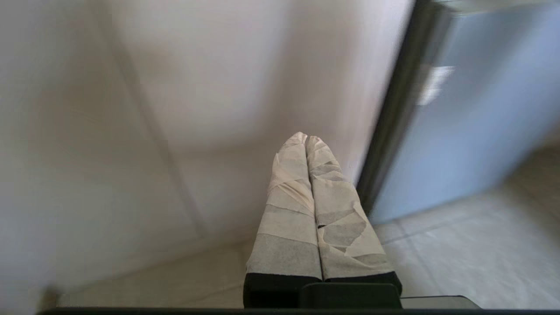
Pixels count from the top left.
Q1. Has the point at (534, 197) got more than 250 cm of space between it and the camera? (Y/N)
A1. N

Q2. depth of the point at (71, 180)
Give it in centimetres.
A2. It's roughly 57.7 cm from the lens.

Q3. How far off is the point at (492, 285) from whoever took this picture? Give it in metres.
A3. That's 0.928 m.

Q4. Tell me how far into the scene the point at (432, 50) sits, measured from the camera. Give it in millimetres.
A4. Estimated at 549 mm.

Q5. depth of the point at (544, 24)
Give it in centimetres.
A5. Somewhere near 54.9 cm.

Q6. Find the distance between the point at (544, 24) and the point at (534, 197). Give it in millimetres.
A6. About 885 mm, straight-line.

